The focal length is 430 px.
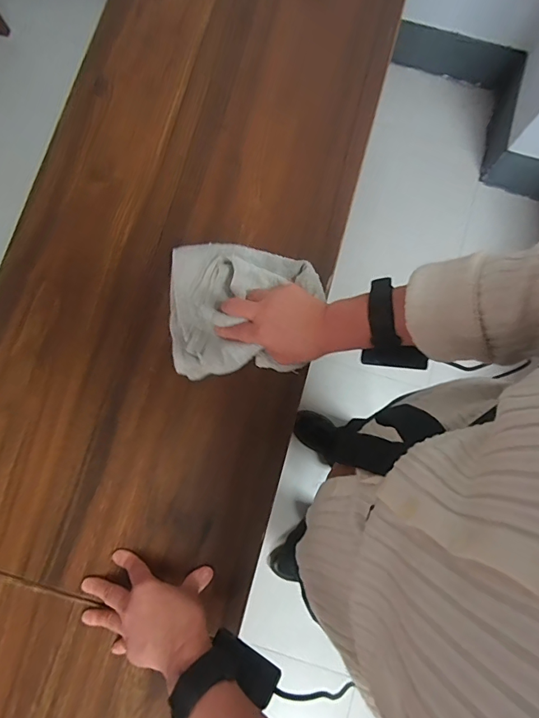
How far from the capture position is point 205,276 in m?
0.52

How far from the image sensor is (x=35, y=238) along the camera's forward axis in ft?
1.76

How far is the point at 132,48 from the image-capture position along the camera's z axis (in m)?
0.60

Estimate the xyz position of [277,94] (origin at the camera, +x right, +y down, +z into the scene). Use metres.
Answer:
(0.010, -0.363, 0.589)

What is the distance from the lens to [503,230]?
1343 mm

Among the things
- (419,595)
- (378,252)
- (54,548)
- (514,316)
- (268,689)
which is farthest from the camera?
(378,252)

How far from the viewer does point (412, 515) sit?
252 millimetres

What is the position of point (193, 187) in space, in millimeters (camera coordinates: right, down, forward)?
(-100, -226, 567)

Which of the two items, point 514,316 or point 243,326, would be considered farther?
point 243,326

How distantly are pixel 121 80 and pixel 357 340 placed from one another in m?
0.48

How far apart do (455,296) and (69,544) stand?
0.47 metres

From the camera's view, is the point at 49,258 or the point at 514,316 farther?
the point at 49,258

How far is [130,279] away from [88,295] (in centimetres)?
5.4

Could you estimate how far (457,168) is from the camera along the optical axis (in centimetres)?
132.5

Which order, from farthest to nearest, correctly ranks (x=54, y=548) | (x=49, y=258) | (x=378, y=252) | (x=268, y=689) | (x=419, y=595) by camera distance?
(x=378, y=252) > (x=49, y=258) > (x=54, y=548) > (x=268, y=689) > (x=419, y=595)

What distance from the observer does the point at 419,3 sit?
117.3 centimetres

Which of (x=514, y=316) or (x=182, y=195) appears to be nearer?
(x=514, y=316)

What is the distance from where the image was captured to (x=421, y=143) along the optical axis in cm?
133.6

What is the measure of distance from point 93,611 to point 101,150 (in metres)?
0.55

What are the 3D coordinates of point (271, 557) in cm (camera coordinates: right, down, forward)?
(0.5, 52.5, 114.4)

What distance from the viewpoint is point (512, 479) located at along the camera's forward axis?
8.21 inches

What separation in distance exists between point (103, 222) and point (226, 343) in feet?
0.74

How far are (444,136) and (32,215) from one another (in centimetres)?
125.2
